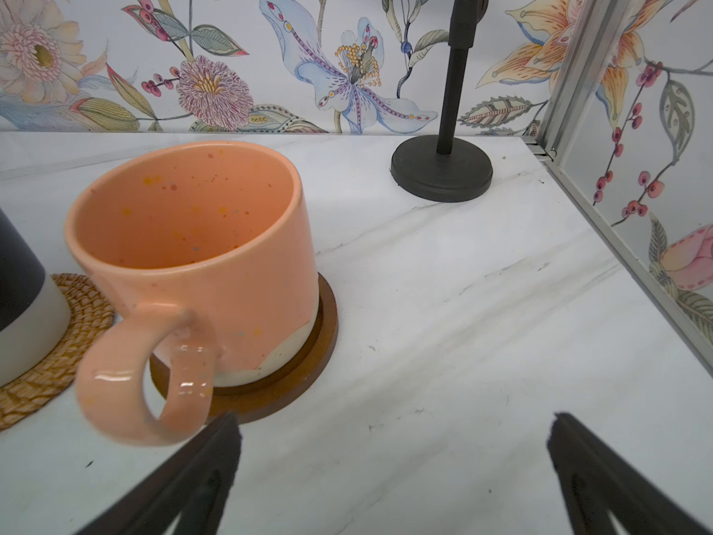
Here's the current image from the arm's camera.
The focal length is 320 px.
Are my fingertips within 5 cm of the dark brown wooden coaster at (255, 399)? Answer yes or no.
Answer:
no
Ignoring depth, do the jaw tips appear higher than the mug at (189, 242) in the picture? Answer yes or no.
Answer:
no
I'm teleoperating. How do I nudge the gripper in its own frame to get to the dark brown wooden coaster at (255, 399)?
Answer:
left by 7.5 cm, down by 5.1 cm, forward by 5.6 cm
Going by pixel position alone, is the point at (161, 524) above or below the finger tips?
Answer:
below
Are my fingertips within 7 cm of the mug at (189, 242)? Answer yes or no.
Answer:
no
